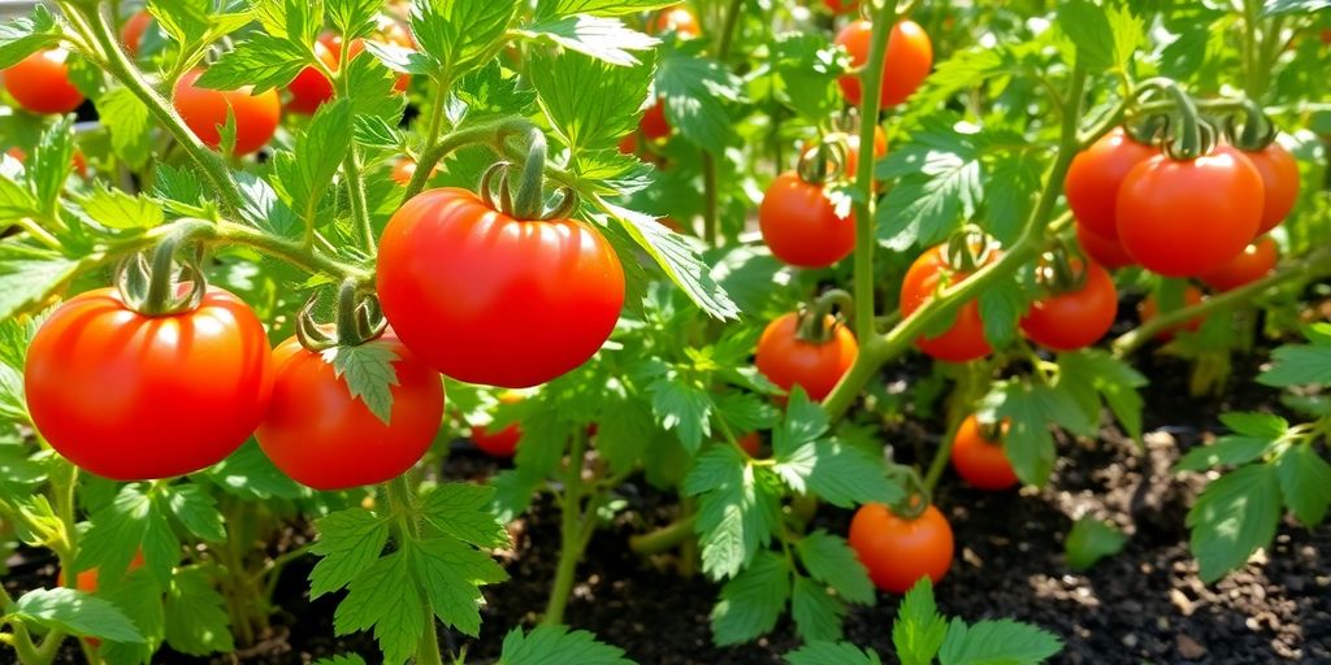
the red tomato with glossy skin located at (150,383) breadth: 75 millimetres
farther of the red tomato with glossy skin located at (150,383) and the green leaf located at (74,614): the green leaf
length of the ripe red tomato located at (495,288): 76 millimetres
